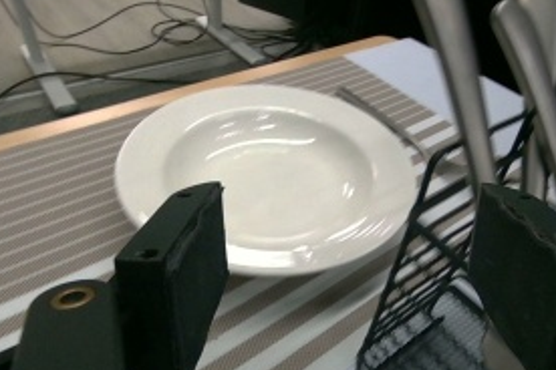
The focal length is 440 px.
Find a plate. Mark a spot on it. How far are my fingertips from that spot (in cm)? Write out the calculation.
Where the fingertips would meet: at (341, 202), depth ≈ 10.8 cm
Plate: at (311, 167), depth ≈ 35.9 cm
Ahead = object depth − fingertip depth = 35.9 − 10.8 = 25.1 cm
Right of the fingertips ≈ -1.4 cm
Down from the fingertips ≈ -3.9 cm
Straight-line distance = √(ahead² + right² + down²) = √(25.1² + (-1.4)² + (-3.9)²) = 25.4 cm
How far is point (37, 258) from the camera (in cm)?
27.6
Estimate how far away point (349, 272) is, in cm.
29.8
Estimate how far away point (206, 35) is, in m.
2.02
